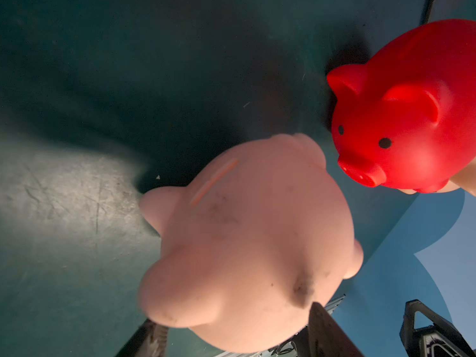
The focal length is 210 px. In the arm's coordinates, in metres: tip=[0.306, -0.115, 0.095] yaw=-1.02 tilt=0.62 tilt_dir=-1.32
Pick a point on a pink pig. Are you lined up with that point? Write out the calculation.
Pink pig: at (262, 250)
Going straight down, the gripper lands at: (239, 297)
Gap right in the image ≈ 0.013 m
Gap up in the image ≈ 0.018 m
Image right, in the arm's axes = (cos(yaw), sin(yaw)) = (cos(-1.02), sin(-1.02)) = (0.523, -0.852)
Image up, in the arm's axes = (-sin(yaw), cos(yaw)) = (0.852, 0.523)
Move = gap right × image right + gap up × image up = 0.013 × (0.523, -0.852) + 0.018 × (0.852, 0.523) = (0.022, -0.002) m
Goal = tip + move = (0.306, -0.115) + (0.022, -0.002) = (0.328, -0.117) m
Length of the move = √(0.022² + (-0.002)²) = 0.022 m
Lined up (within 0.02 m)? 0.022 ≥ 0.02, so no
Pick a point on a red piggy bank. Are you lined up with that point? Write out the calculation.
Red piggy bank: at (424, 105)
Going straight down, the gripper lands at: (239, 297)
Gap right in the image ≈ 0.132 m
Gap up in the image ≈ 0.054 m
Image right, in the arm's axes = (cos(yaw), sin(yaw)) = (cos(-1.02), sin(-1.02)) = (0.523, -0.852)
Image up, in the arm's axes = (-sin(yaw), cos(yaw)) = (0.852, 0.523)
Move = gap right × image right + gap up × image up = 0.132 × (0.523, -0.852) + 0.054 × (0.852, 0.523) = (0.115, -0.084) m
Goal = tip + move = (0.306, -0.115) + (0.115, -0.084) = (0.421, -0.199) m
Length of the move = √(0.115² + (-0.084)²) = 0.142 m
Lined up (within 0.02 m)? 0.142 ≥ 0.02, so no
